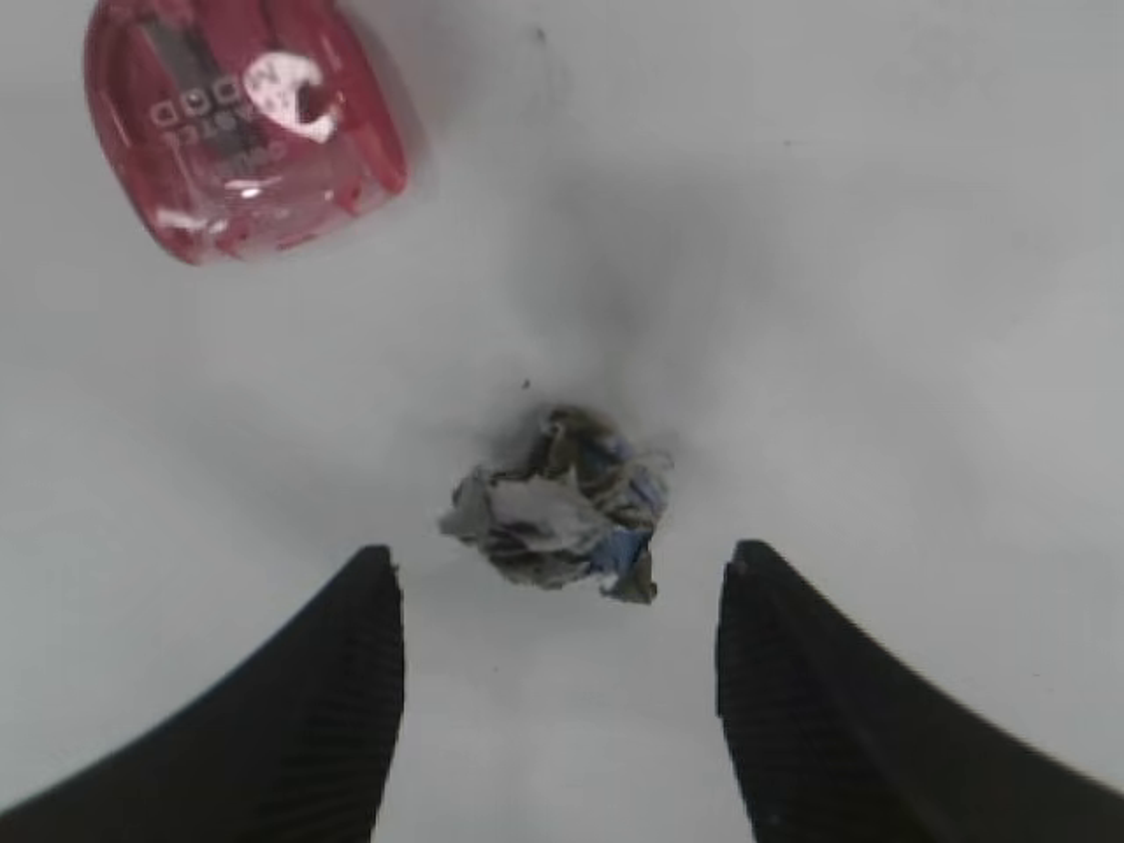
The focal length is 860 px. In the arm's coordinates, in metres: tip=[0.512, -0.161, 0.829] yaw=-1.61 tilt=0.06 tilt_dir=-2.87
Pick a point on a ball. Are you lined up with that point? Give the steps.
Ball: pixel (559, 513)
Spot straight below the gripper: (554, 530)
Gap right in the image ≈ 0.001 m
Gap up in the image ≈ 0.004 m
Image right, in the arm's axes = (cos(yaw), sin(yaw)) = (cos(-1.61), sin(-1.61)) = (-0.039, -0.999)
Image up, in the arm's axes = (-sin(yaw), cos(yaw)) = (0.999, -0.039)
Move = gap right × image right + gap up × image up = 0.001 × (-0.039, -0.999) + 0.004 × (0.999, -0.039) = (0.004, -0.001) m
Goal = tip + move = (0.512, -0.161) + (0.004, -0.001) = (0.516, -0.162) m
Distance to move = √(0.004² + (-0.001)²) = 0.004 m
Lined up (within 0.02 m)? 0.004 < 0.02, so yes
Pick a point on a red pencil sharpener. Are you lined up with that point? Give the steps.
Red pencil sharpener: pixel (248, 123)
Spot straight below the gripper: (554, 530)
Gap right in the image ≈ -0.041 m
Gap up in the image ≈ 0.055 m
Image right, in the arm's axes = (cos(yaw), sin(yaw)) = (cos(-1.61), sin(-1.61)) = (-0.039, -0.999)
Image up, in the arm's axes = (-sin(yaw), cos(yaw)) = (0.999, -0.039)
Move = gap right × image right + gap up × image up = -0.041 × (-0.039, -0.999) + 0.055 × (0.999, -0.039) = (0.057, 0.039) m
Goal = tip + move = (0.512, -0.161) + (0.057, 0.039) = (0.569, -0.122) m
Distance to move = √(0.057² + 0.039²) = 0.069 m
Lined up (within 0.02 m)? 0.069 ≥ 0.02, so no
